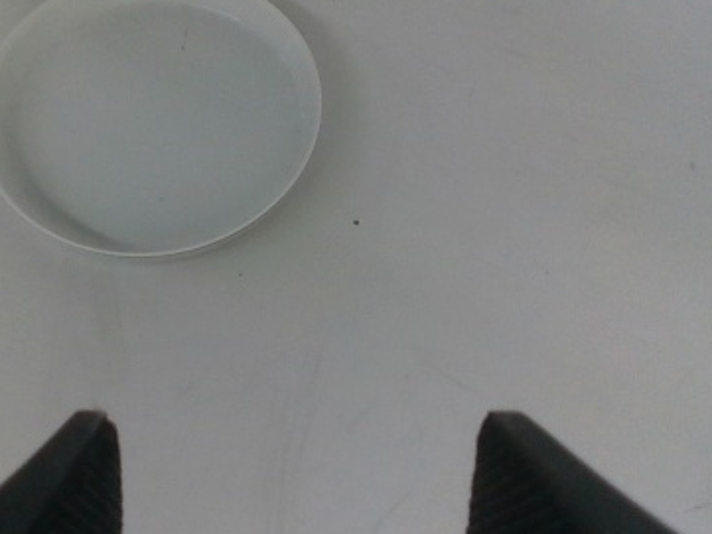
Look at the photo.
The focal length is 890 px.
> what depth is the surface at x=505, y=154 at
50.9 cm
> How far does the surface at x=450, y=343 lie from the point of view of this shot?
46.4 cm
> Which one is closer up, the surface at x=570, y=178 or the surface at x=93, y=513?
the surface at x=93, y=513
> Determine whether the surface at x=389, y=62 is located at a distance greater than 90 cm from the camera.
no
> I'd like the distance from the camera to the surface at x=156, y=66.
49.8 cm
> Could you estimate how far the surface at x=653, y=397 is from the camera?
46.4 cm
